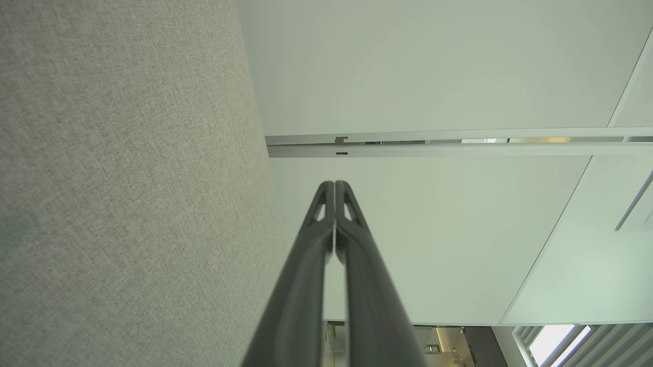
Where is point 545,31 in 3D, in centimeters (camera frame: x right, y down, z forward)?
(51.8, -34.1, 56.6)

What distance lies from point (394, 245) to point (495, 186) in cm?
40.0

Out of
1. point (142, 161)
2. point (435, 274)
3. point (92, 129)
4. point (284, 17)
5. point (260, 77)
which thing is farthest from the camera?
point (435, 274)

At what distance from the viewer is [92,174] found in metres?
0.14

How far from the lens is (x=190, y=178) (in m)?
0.23

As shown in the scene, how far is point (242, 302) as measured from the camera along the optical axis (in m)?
0.32

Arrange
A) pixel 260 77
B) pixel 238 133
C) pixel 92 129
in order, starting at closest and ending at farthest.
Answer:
pixel 92 129 → pixel 238 133 → pixel 260 77

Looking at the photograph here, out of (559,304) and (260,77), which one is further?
(559,304)

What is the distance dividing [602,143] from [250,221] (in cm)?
99.3

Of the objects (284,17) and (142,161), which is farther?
(284,17)

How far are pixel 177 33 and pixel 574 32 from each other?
0.83 m

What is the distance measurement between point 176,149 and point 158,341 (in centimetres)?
15.6

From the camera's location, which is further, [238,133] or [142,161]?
[238,133]

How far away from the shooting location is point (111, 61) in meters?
0.15

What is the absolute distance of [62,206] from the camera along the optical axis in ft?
0.41

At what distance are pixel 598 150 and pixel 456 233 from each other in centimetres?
48.2

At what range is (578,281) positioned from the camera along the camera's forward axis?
3.270 feet

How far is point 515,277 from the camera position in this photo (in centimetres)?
100.1

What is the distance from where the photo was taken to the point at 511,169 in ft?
2.48

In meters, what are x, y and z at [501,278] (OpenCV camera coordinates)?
(0.721, 0.437, 1.008)

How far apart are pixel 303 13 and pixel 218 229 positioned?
534 millimetres

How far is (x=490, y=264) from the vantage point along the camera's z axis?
970 millimetres

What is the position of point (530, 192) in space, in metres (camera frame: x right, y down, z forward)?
(0.661, 0.063, 0.793)
